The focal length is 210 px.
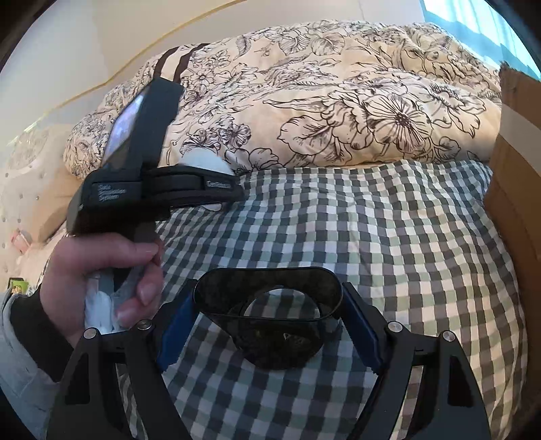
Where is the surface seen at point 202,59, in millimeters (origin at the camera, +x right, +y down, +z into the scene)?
(-205, -504, 452)

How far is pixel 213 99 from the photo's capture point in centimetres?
42.0

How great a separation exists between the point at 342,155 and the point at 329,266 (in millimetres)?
144

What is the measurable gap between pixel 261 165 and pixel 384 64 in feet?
1.07

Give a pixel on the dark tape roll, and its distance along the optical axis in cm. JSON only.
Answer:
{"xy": [270, 311], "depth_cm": 13.7}

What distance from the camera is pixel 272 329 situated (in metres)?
0.09

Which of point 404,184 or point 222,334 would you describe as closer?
point 222,334

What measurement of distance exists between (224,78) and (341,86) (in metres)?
0.37

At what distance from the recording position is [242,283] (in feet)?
0.36

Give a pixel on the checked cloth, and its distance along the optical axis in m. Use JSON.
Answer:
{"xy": [405, 244], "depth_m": 0.144}

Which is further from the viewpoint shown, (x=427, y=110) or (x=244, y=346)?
(x=427, y=110)

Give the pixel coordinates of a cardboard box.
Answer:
(517, 169)

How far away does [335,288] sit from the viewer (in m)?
0.10

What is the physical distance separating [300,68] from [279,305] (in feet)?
1.39

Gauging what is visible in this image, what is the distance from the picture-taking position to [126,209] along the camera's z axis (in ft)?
0.28

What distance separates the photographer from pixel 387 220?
16.6 cm

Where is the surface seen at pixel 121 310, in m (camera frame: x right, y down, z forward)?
(-0.093, 0.052, 0.098)

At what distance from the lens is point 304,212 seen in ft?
0.65

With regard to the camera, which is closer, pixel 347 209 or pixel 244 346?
pixel 244 346

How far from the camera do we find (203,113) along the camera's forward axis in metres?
0.36

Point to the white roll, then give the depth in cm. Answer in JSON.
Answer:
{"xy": [206, 158], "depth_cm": 20.8}
